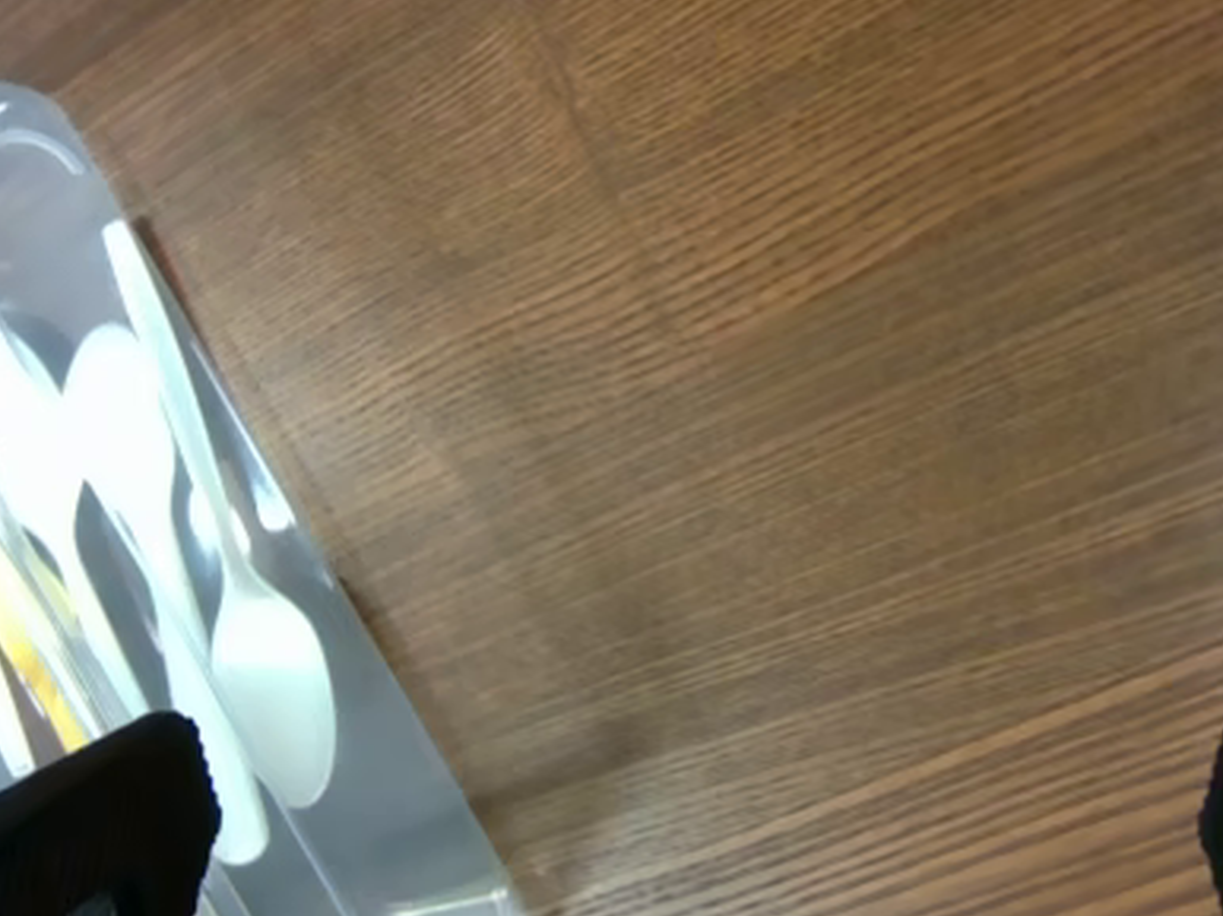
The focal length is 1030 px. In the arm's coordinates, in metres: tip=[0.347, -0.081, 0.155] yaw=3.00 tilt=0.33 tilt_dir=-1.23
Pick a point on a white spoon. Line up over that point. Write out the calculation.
White spoon: at (115, 391)
Spot straight below the gripper: (816, 442)
Offset right in the image: about -0.198 m
Offset up in the image: about 0.008 m
Image right, in the arm's axes = (cos(yaw), sin(yaw)) = (cos(3.00), sin(3.00)) = (-0.990, 0.141)
Image up, in the arm's axes = (-sin(yaw), cos(yaw)) = (-0.141, -0.990)
Move = offset right * image right + offset up * image up = -0.198 * (-0.990, 0.141) + 0.008 * (-0.141, -0.990) = (0.195, -0.036) m
Target = tip + move = (0.347, -0.081) + (0.195, -0.036) = (0.542, -0.117) m
Distance to move = sqrt(0.195^2 + (-0.036)^2) = 0.198 m
Lined up before moving (within 0.02 m)? 0.198 >= 0.02, so no
